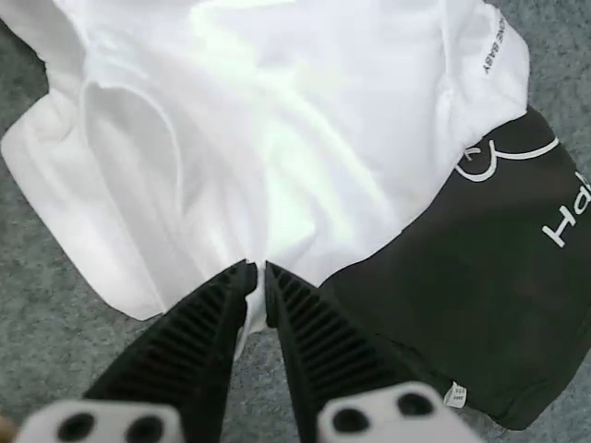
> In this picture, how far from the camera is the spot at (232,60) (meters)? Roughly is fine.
0.16 meters
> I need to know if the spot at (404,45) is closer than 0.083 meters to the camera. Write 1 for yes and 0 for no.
0
